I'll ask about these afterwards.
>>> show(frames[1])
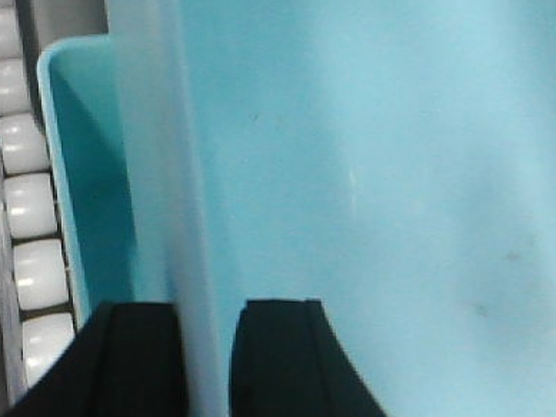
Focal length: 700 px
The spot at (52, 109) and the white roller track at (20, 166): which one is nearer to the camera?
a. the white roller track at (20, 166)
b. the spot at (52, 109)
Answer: b. the spot at (52, 109)
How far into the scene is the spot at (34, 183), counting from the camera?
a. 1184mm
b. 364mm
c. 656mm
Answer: b. 364mm
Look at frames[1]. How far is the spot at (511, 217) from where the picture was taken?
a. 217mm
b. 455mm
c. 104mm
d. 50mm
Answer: a. 217mm
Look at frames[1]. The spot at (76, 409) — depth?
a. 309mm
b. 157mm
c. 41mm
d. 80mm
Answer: d. 80mm
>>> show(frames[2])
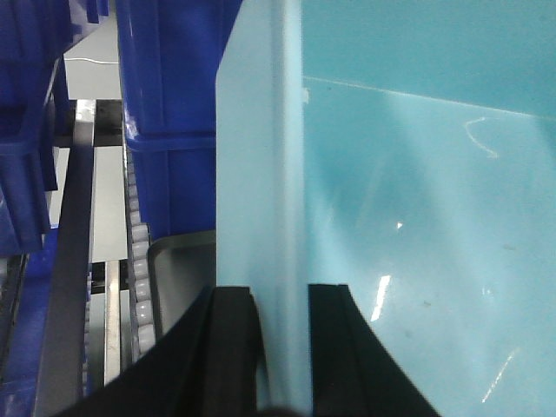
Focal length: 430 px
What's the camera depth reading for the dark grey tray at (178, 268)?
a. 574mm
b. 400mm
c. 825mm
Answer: a. 574mm
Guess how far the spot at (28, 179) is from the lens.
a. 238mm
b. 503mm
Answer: b. 503mm
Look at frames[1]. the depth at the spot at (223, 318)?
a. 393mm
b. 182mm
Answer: b. 182mm
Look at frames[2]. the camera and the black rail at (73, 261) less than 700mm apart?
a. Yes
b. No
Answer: a. Yes
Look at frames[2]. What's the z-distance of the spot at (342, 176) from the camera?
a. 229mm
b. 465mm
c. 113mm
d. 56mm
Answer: a. 229mm
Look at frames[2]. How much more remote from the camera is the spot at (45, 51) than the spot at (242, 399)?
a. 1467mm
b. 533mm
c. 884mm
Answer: b. 533mm
